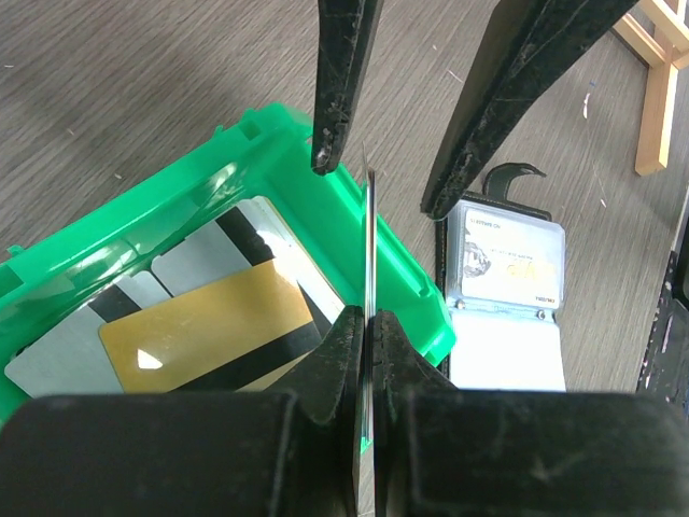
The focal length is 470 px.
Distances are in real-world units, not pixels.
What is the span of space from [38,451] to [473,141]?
93 mm

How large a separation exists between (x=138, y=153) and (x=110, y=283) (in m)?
0.071

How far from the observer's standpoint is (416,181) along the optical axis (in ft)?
0.979

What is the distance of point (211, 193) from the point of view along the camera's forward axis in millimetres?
190

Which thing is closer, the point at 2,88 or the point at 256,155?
the point at 256,155

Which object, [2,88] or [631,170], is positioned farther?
[631,170]

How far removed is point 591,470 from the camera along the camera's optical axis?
0.097 feet

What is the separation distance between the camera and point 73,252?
5.53 inches

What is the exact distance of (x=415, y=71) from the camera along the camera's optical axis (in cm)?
31.7

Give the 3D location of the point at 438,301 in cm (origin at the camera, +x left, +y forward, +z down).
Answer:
(-4.5, 21.7, 2.0)

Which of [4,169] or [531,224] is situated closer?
[4,169]

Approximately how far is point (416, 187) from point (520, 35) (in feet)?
0.704

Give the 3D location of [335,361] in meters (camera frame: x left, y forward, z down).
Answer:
(0.002, 0.098, 0.022)

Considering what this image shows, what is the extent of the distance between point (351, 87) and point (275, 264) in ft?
0.455

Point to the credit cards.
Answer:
(367, 237)

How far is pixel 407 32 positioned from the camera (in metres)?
0.321

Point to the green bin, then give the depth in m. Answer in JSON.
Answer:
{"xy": [404, 283], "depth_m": 0.228}

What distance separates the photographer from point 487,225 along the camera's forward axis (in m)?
0.293

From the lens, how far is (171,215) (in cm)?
17.8
